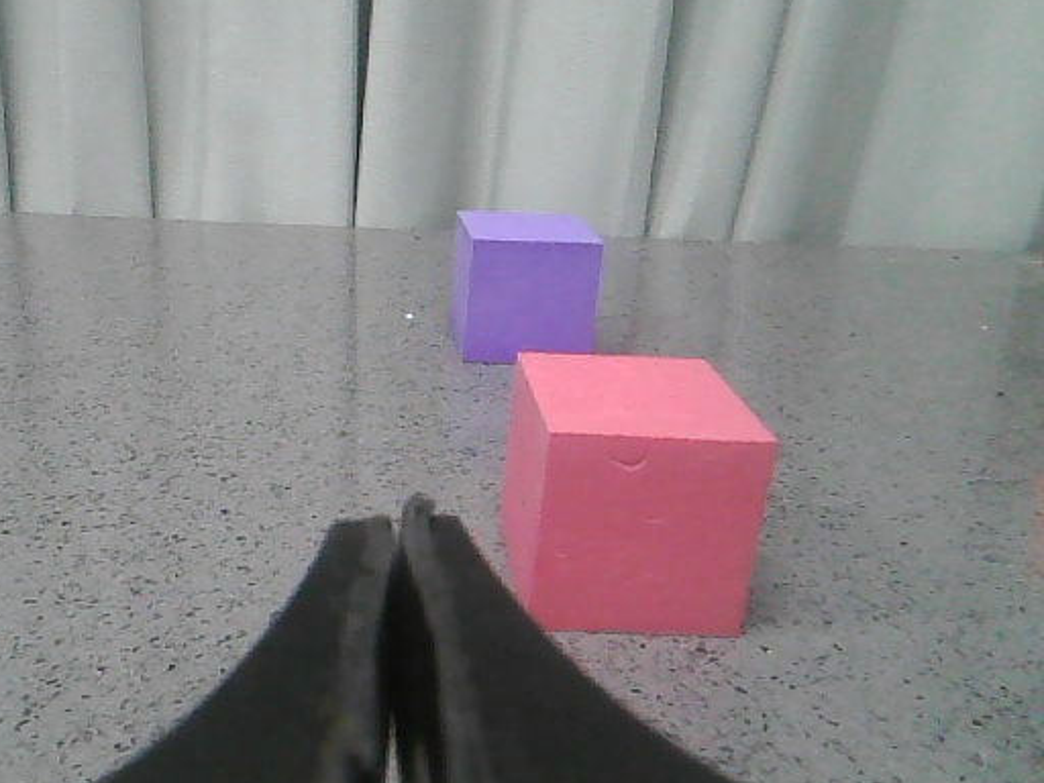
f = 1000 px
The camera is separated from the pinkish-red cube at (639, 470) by 25.9 cm.
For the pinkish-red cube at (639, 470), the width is 7.6 cm.
